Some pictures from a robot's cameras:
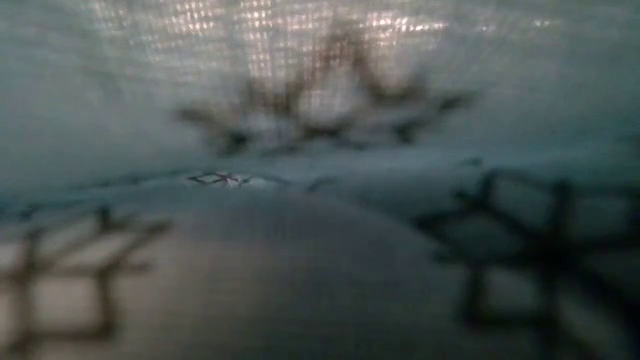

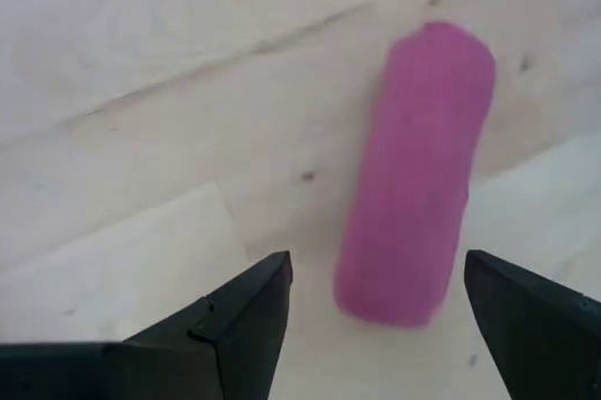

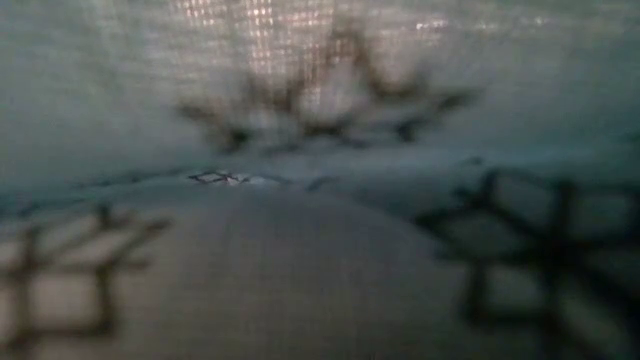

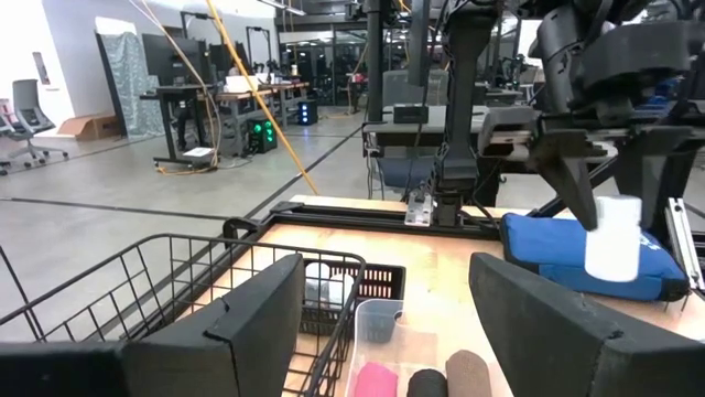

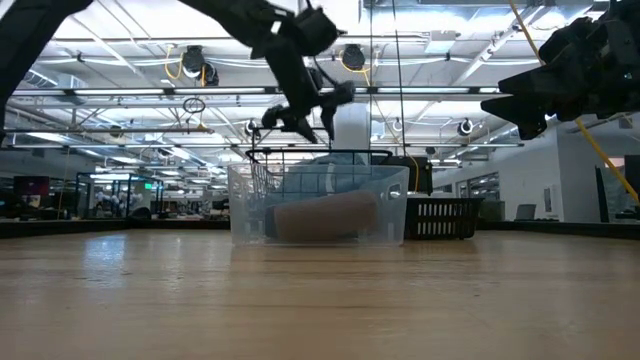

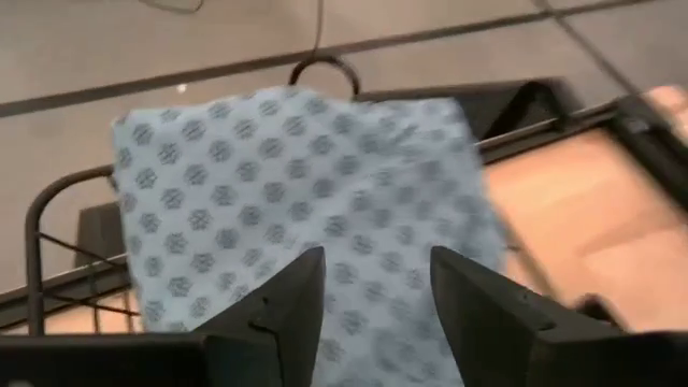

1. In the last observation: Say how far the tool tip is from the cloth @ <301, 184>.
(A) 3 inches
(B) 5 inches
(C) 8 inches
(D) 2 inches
(A)
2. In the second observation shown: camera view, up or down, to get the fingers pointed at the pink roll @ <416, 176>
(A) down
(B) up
(B)
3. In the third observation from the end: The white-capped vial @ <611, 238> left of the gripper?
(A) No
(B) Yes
(A)
